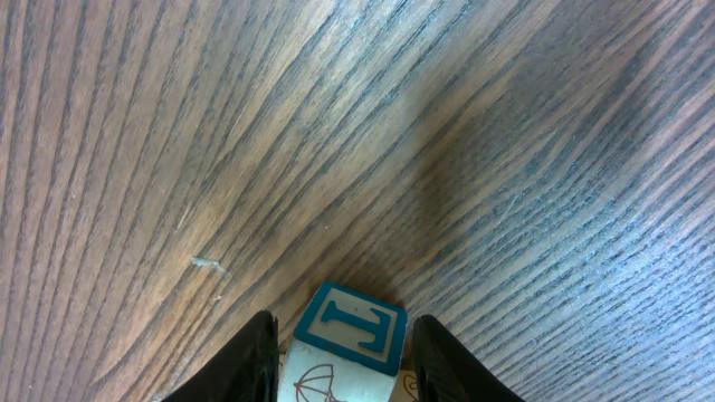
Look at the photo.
- How far away from the viewer does the spot at [306, 70] sit? No need to be exact. Answer in a sentence.
- It's roughly 10 centimeters from the lens.
- distance camera the spot at [259, 82]
No need to be exact. Answer in a sentence.
- I'd say 11 centimeters.
- Kindly provide the distance between the spot at [563, 352] and the spot at [425, 59]. No need to be exact. Answer in a sentence.
- They're about 10 centimeters apart.
- If I'm looking through this camera, how far away is the spot at [563, 352]? No need to be exact. Answer in a sentence.
- The spot at [563, 352] sits about 11 centimeters away.
- Compute the depth of the spot at [53, 180] in camera coordinates. No need to be exact. Answer in a sentence.
- I'd estimate 14 centimeters.
